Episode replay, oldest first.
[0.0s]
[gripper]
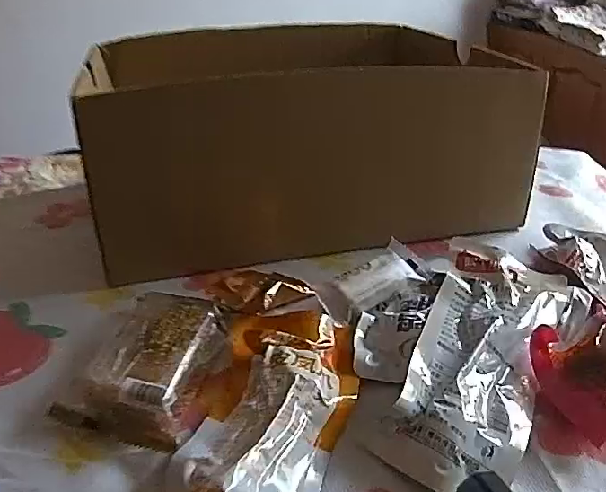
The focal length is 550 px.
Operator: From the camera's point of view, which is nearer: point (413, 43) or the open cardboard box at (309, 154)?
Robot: The open cardboard box at (309, 154)
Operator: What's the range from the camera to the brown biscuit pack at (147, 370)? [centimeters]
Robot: 22.8cm
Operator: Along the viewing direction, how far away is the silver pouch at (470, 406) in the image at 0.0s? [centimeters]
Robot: 21.7cm
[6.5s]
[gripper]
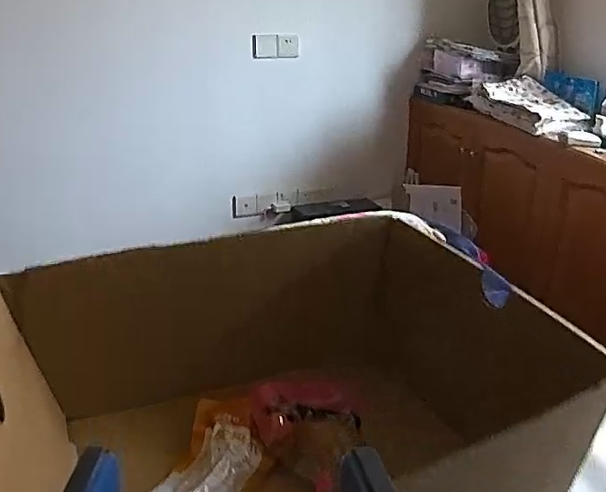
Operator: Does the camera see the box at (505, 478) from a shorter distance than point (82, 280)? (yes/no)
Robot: Yes
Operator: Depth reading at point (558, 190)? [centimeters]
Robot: 155.4cm
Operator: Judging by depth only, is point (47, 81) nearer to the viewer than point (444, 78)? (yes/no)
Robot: Yes
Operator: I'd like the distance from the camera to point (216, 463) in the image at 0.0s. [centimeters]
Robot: 19.0cm
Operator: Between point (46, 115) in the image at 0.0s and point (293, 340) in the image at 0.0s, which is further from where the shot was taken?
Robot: Point (46, 115) in the image at 0.0s
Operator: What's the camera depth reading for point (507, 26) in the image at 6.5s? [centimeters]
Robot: 203.4cm
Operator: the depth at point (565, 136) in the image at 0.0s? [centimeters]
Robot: 179.6cm
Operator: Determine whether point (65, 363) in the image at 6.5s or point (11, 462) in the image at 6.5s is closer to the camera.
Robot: Point (11, 462) in the image at 6.5s
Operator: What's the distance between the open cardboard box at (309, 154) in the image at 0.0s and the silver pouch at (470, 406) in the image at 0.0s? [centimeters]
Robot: 16.7cm
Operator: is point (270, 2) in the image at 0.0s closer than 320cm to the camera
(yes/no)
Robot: Yes
